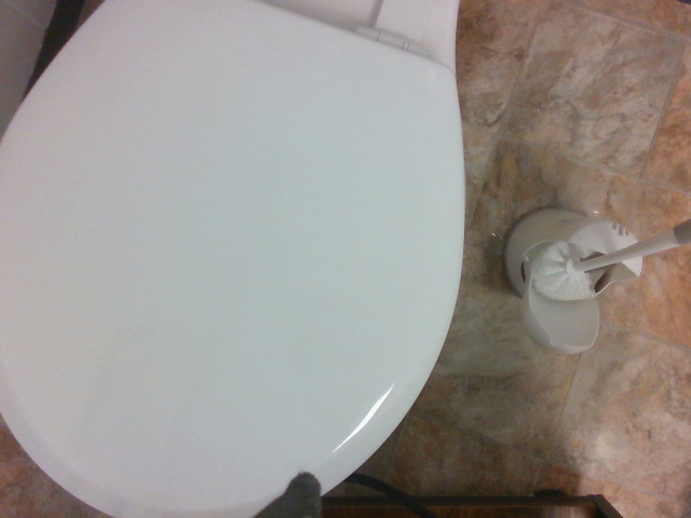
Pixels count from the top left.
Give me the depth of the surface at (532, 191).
112.5 cm
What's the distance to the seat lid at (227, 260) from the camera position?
47.4 cm
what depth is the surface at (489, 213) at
112.6 cm
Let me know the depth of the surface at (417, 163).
48.2 cm
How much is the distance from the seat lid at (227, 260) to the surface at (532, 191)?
77.5 cm
